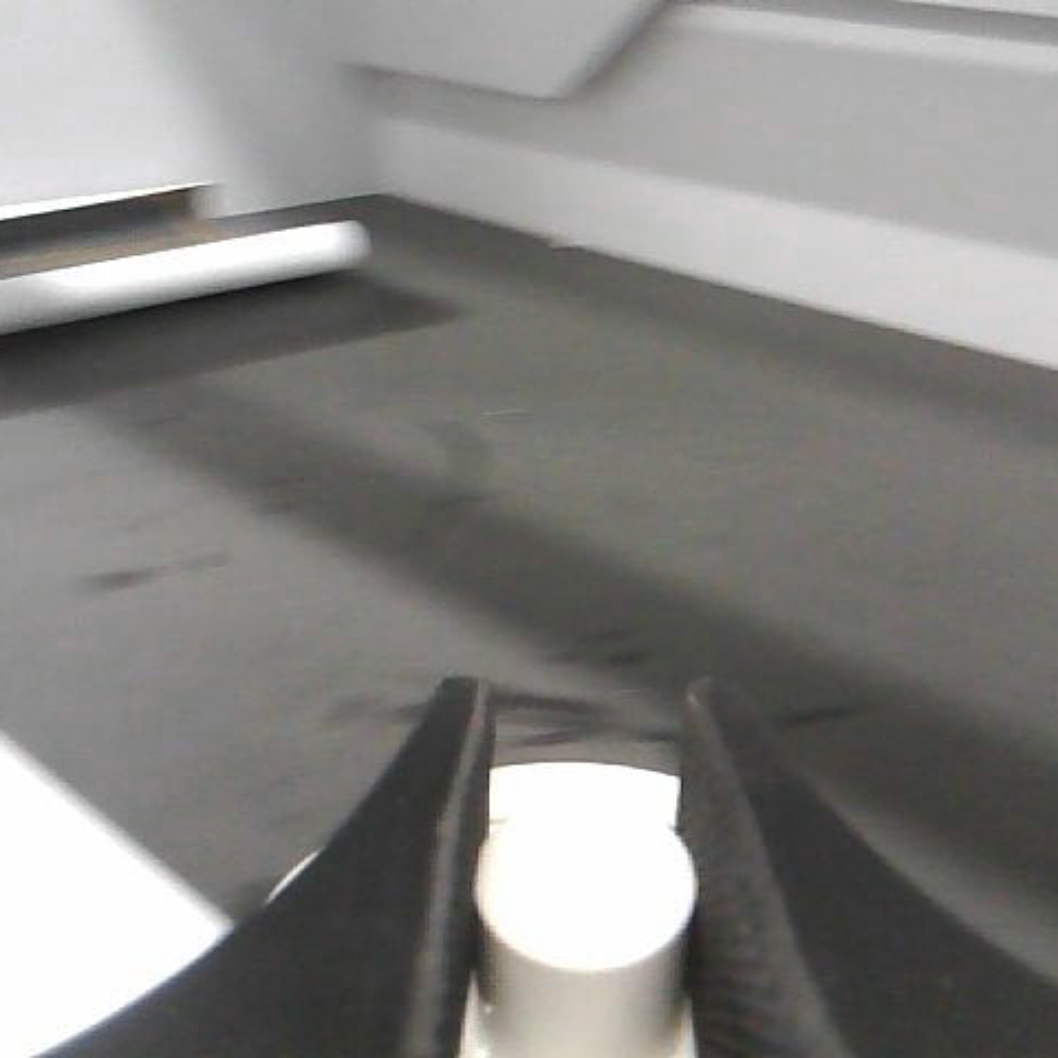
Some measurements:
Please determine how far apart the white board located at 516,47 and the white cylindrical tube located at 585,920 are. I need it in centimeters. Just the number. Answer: 98.4
